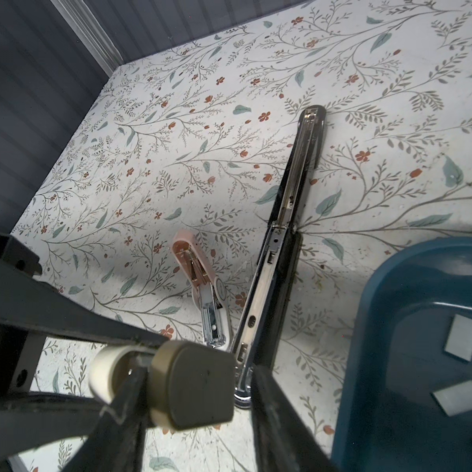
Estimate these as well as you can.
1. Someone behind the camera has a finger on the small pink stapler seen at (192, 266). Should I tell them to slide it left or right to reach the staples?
right
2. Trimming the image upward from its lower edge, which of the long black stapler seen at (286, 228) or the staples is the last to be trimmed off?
the long black stapler
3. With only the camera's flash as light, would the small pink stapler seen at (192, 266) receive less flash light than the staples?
yes
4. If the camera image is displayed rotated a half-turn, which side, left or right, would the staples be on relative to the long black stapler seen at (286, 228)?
left
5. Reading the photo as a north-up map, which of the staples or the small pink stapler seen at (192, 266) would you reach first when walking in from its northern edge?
the small pink stapler
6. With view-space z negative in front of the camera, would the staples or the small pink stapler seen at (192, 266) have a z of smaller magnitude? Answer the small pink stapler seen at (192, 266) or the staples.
the staples
